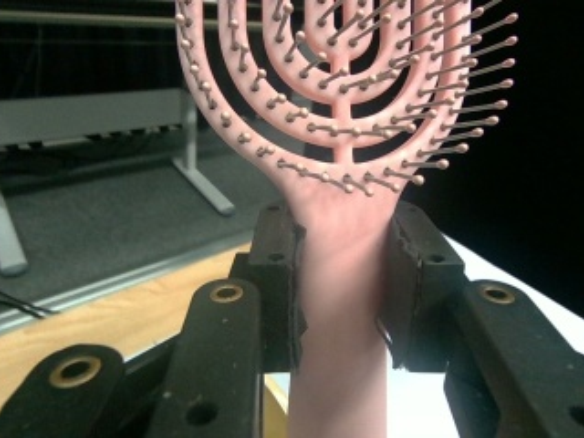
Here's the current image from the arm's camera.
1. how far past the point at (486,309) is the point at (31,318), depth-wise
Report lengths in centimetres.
103.2
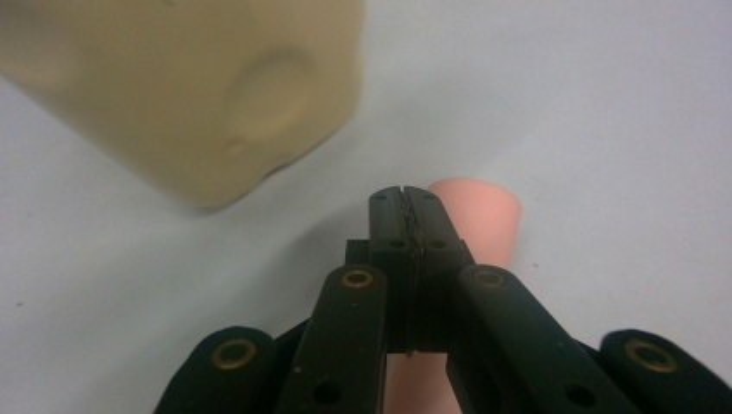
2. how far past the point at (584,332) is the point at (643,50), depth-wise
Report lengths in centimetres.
3.9
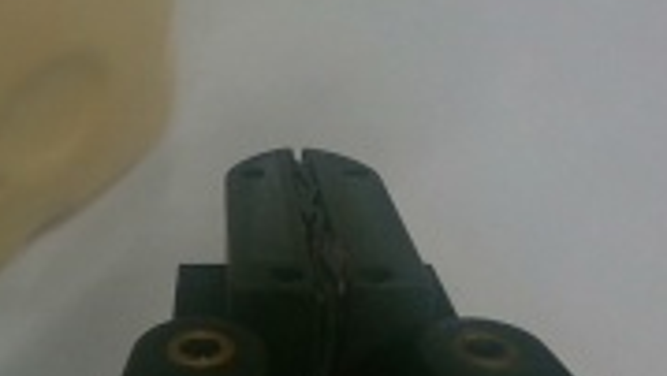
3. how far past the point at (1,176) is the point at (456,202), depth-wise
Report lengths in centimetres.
5.5
